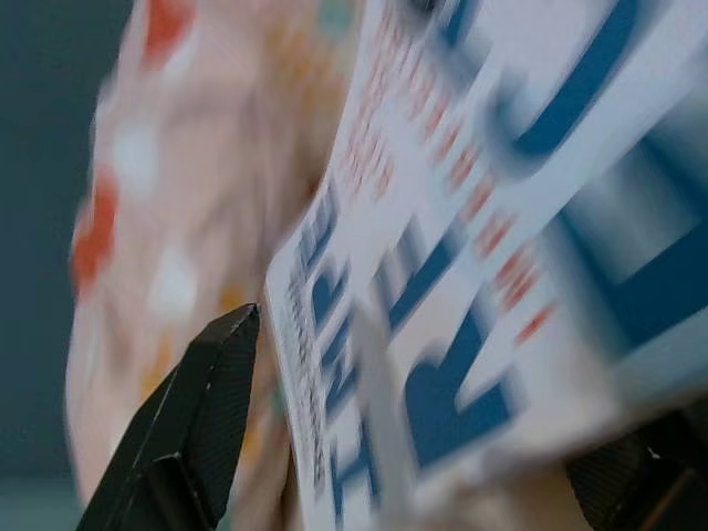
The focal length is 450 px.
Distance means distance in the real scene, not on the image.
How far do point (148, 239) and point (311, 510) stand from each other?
5.45 inches

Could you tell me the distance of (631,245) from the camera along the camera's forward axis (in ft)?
0.22

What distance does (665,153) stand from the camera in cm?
6.5

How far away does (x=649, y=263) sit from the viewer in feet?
0.21

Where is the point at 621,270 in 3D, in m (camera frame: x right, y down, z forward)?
(0.041, 0.001, 0.068)

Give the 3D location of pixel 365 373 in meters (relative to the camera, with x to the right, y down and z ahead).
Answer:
(0.003, 0.034, 0.134)

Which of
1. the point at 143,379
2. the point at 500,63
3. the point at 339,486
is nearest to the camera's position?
the point at 500,63

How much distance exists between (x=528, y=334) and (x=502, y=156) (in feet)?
0.12

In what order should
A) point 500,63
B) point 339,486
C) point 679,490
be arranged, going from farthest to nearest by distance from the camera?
point 339,486
point 500,63
point 679,490

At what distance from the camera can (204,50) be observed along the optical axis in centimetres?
21.7

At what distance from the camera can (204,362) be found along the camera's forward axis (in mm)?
82

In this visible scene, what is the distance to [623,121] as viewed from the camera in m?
0.07

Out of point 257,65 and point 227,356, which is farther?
point 257,65

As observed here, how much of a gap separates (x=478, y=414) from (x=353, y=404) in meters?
0.06

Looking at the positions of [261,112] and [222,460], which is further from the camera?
[261,112]

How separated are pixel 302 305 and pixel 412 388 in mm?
88

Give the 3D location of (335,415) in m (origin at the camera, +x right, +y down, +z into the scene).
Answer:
(-0.006, 0.051, 0.149)

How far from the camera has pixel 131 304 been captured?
21.0 centimetres

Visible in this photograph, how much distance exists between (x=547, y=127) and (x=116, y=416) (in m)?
0.21

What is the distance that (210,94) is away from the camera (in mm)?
212

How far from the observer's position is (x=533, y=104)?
8.8 cm

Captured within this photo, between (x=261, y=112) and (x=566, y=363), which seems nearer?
(x=566, y=363)

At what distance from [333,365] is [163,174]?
0.13 metres
